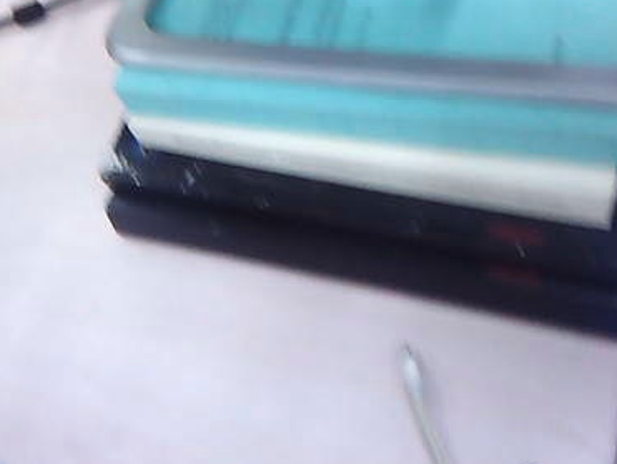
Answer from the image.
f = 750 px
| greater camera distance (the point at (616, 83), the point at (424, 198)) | The point at (424, 198). |
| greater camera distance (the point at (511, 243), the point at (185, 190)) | The point at (185, 190). |
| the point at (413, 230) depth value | 370 millimetres. |
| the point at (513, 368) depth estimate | 368 millimetres. |
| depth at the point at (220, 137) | 391 millimetres. |
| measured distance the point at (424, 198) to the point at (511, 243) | 46 millimetres. |
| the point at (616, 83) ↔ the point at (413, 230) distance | 112 millimetres. |
